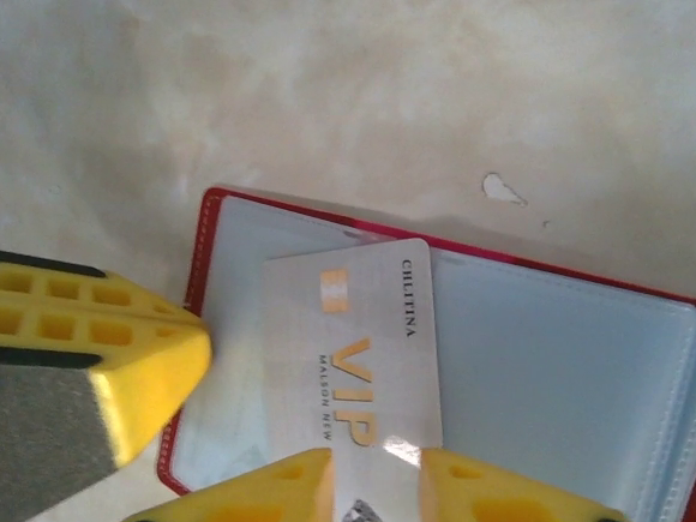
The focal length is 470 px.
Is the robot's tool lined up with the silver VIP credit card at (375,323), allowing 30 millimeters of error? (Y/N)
Y
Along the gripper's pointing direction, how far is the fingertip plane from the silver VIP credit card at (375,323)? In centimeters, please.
3.6 centimeters
